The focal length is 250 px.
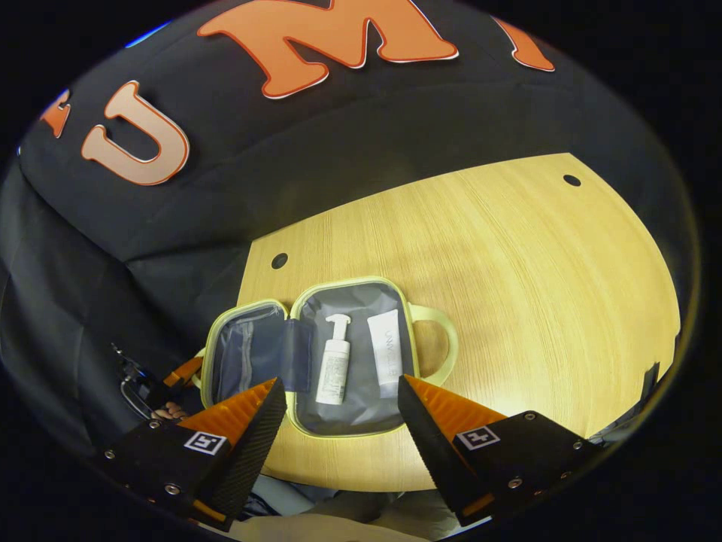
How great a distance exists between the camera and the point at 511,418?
71mm

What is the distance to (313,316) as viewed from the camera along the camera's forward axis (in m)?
0.472

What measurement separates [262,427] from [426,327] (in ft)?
1.190

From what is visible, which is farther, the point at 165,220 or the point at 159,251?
the point at 159,251

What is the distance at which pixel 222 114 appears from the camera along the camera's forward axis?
0.287 meters

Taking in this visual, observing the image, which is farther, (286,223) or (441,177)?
(286,223)

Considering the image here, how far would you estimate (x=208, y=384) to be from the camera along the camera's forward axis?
38.9 cm

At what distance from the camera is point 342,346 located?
0.383 m

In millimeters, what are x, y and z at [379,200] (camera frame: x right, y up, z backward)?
(54, 218, -634)

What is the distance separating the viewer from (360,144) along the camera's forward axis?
1.436ft

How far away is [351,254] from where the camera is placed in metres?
0.564

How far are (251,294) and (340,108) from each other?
0.561 metres

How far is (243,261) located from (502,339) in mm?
746

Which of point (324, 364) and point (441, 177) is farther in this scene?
point (441, 177)

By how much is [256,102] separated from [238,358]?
0.581 m

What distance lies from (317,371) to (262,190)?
1.529 ft

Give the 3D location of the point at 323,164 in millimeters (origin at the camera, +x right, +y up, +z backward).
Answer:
(-77, 264, -474)

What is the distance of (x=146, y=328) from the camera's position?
0.628 metres

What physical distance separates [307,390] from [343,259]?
33.8cm

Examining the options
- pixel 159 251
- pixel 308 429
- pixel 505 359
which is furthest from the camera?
pixel 159 251

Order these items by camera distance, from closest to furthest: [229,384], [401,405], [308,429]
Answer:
[401,405], [308,429], [229,384]

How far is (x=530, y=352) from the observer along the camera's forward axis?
1.017 ft

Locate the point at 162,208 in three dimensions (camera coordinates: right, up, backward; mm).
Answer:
(-489, 184, -430)
